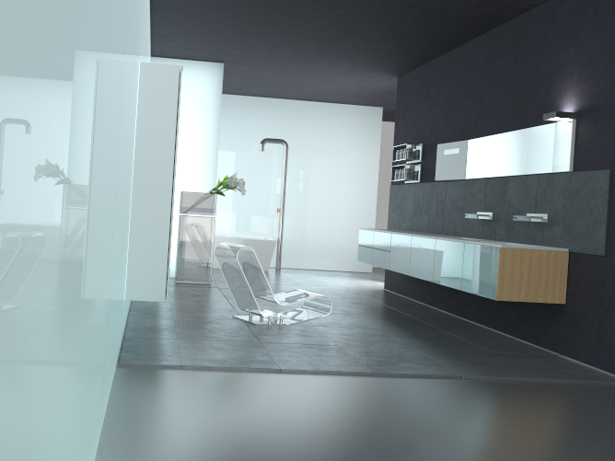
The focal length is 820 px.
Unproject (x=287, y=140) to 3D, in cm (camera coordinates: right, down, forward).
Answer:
(-44, -201, 1816)

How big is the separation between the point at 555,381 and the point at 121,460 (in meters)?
4.28

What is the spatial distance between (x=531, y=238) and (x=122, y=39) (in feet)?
20.3

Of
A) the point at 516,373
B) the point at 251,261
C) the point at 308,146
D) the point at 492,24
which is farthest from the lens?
the point at 308,146

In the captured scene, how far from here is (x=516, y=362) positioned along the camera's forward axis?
7.83 meters

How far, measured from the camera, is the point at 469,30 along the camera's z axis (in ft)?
35.2

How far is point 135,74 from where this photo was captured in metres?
6.52

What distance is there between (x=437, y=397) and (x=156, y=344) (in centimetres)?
264

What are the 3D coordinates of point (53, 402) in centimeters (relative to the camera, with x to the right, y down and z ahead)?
(-60, 41, 193)

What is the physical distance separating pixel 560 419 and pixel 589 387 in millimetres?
1351

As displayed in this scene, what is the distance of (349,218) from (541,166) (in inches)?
380

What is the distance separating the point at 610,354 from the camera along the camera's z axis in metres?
7.54

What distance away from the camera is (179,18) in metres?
10.9

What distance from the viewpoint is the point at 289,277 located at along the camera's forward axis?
15.9m

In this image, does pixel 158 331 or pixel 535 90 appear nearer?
pixel 158 331

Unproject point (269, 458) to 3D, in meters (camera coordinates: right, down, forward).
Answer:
(-0.20, 1.19, 4.29)

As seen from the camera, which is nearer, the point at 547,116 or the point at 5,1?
the point at 5,1

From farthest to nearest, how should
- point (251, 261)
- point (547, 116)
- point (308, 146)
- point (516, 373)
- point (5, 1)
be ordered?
point (308, 146) > point (251, 261) > point (547, 116) > point (516, 373) > point (5, 1)

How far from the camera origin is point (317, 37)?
1162 centimetres

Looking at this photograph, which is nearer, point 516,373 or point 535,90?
point 516,373

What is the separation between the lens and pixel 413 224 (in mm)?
13203

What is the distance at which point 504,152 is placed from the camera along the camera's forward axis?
32.5 feet

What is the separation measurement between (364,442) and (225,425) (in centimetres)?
83
